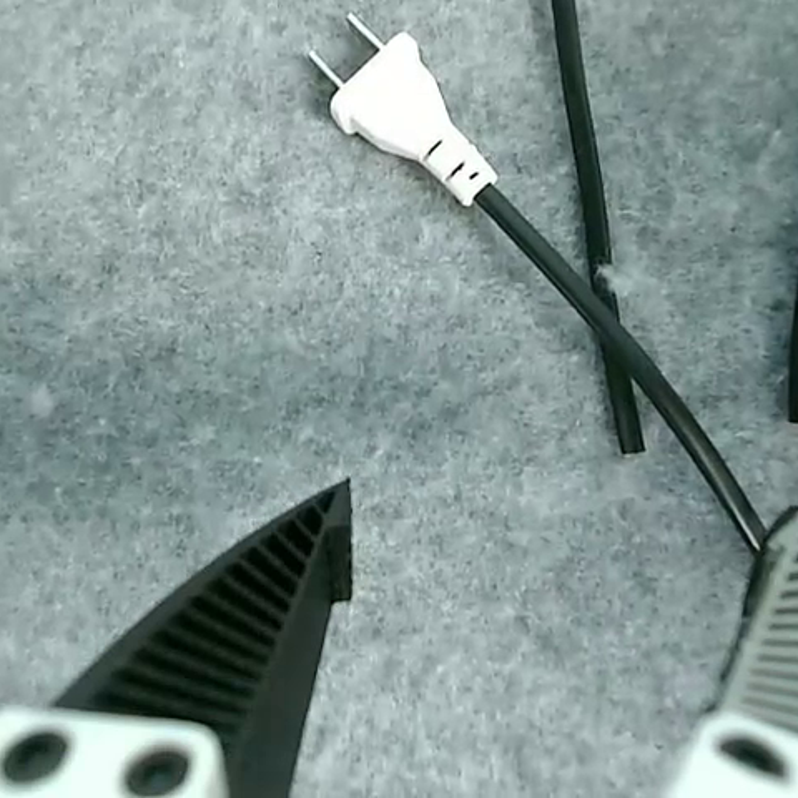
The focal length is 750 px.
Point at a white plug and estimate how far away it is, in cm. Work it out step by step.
Position in the image: (393, 103)
Edge pixels: (364, 137), (439, 91)
Apparent size = √((439 - 364)² + (137 - 91)²) = 88 px
Real size ≈ 1.9 cm
Depth = focal length · real size / apparent size = 750 · 1.9 / 88 = 16.2 cm
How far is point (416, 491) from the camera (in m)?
0.174
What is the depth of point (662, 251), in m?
0.175
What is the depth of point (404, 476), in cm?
17.5
